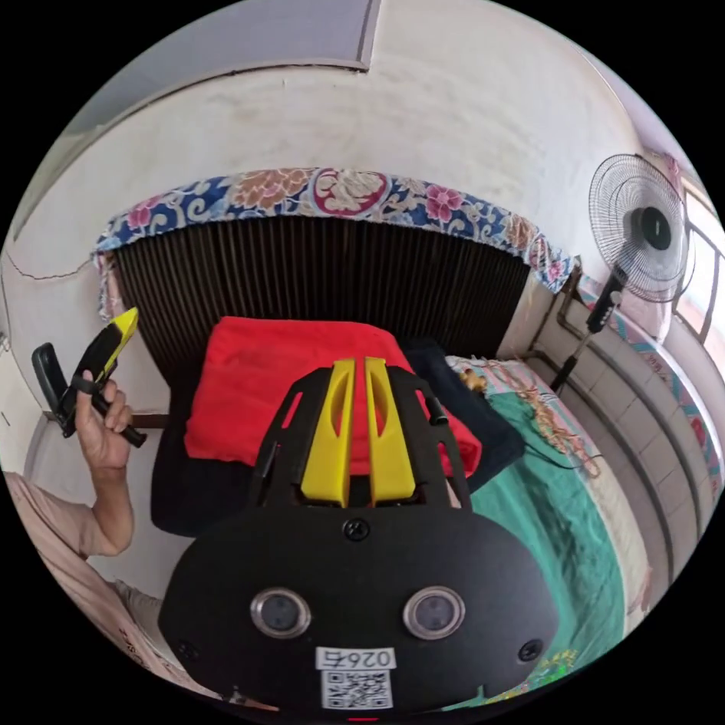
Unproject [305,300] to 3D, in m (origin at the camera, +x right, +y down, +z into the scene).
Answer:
(-0.196, -0.216, 0.714)

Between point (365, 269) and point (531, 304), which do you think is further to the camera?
point (531, 304)

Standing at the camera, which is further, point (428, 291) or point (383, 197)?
point (428, 291)

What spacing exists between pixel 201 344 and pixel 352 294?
59.5 centimetres

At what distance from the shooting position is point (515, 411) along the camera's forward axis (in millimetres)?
741

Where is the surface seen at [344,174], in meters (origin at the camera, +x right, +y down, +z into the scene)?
(-0.057, -0.586, 0.523)

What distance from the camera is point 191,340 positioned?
644 millimetres

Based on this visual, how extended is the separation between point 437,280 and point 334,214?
1.566ft

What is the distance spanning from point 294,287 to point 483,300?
0.84m

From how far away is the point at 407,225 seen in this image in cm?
65.6

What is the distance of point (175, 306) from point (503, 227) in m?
1.34

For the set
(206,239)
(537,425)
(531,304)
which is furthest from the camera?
(531,304)

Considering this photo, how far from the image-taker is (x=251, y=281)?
0.62 meters

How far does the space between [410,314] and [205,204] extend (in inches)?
33.00

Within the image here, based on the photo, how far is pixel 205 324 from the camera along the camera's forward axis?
635mm

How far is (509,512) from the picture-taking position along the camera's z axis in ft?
1.41

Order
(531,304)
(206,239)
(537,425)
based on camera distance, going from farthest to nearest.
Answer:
(531,304) > (537,425) > (206,239)

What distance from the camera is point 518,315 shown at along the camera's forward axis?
3.452ft

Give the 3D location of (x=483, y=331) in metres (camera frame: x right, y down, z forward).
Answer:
(0.634, -0.163, 1.018)

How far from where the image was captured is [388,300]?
80.7 centimetres

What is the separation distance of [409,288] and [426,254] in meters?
0.15

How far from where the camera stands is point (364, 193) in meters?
0.57

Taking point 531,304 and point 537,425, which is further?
point 531,304
